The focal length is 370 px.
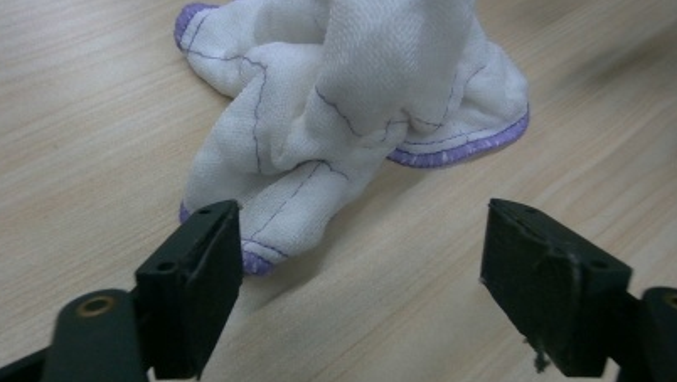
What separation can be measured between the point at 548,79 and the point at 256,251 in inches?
6.57

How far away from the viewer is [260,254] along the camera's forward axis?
0.380 feet

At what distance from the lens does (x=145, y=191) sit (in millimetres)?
138

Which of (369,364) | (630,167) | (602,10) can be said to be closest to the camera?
(369,364)

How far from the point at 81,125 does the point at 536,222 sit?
171 millimetres

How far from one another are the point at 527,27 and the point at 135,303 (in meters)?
0.23

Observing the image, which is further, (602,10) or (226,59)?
(602,10)

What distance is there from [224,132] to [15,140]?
97 mm

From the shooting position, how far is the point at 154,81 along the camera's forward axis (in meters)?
0.17

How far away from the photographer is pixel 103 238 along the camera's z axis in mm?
127

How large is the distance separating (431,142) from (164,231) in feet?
0.37

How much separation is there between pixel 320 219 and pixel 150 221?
0.208 ft

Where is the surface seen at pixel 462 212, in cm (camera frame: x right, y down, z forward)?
(4.8, 0.9, 14.3)

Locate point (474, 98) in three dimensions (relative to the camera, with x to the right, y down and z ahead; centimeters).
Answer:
(6.0, -4.1, 16.3)

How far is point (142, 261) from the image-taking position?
12.4 cm

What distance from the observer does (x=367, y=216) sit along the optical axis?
0.14 metres

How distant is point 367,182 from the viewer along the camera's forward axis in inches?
5.39

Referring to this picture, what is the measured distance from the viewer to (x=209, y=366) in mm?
110

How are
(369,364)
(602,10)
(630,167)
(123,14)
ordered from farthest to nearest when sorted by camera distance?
(602,10), (123,14), (630,167), (369,364)

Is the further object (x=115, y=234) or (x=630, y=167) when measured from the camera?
(x=630, y=167)

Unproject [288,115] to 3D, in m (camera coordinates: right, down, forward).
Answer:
(-0.016, -0.025, 0.119)

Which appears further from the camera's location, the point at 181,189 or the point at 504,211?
the point at 181,189

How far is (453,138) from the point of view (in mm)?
159
